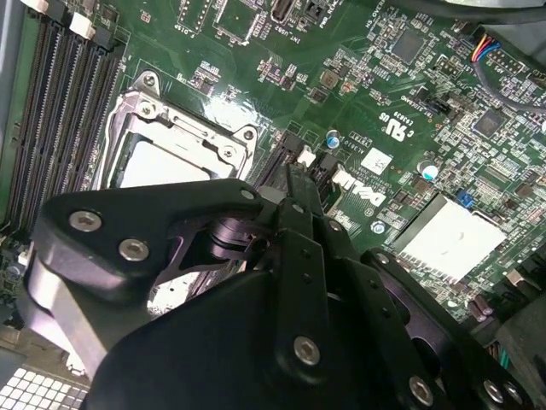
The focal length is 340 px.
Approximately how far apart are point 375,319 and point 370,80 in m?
0.120

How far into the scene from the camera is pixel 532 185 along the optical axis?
0.184 meters

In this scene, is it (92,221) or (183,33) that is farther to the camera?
(183,33)

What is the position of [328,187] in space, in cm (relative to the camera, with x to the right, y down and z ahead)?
(3.0, -0.8, 17.8)

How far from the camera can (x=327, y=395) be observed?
6.3 centimetres

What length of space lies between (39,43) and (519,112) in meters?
0.237

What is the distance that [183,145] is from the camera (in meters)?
0.178

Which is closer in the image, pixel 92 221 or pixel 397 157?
pixel 92 221

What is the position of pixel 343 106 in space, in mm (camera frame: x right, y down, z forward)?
(36, -48, 169)

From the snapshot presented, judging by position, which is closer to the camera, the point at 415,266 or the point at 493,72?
the point at 493,72

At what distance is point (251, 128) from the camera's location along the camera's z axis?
176mm

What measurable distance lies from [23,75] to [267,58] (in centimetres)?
12.4

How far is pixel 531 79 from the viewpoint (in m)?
0.158

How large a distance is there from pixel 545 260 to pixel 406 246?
8.6cm

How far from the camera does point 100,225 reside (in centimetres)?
7.4

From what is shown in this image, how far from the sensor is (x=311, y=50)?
6.23 inches

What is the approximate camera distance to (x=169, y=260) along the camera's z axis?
98mm

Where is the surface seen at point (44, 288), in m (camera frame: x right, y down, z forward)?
(-0.049, 0.018, 0.072)

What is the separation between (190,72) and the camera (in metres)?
0.165

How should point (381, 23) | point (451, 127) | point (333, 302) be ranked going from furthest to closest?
point (451, 127), point (381, 23), point (333, 302)

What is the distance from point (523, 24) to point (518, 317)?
0.509ft

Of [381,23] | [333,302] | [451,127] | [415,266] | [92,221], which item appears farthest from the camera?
[415,266]

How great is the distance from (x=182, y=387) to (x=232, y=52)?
146mm
